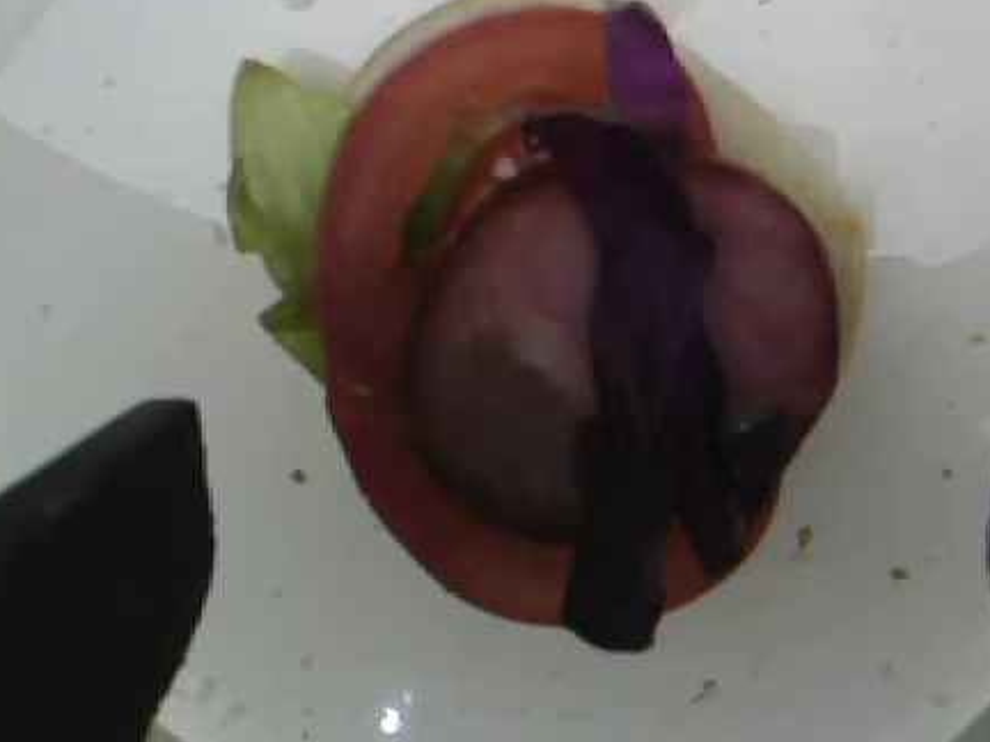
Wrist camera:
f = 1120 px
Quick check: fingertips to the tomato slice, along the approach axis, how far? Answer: 4.9 cm.
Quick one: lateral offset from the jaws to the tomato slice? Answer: 1.0 cm to the left.
